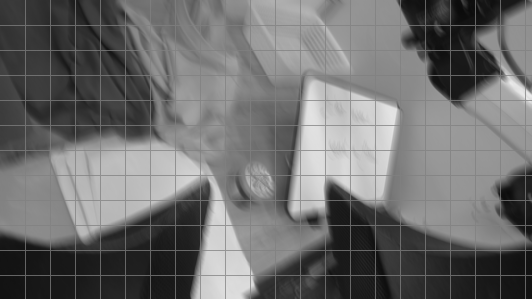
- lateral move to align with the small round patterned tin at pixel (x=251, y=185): left by 34 mm
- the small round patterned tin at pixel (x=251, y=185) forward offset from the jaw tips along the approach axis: 189 mm
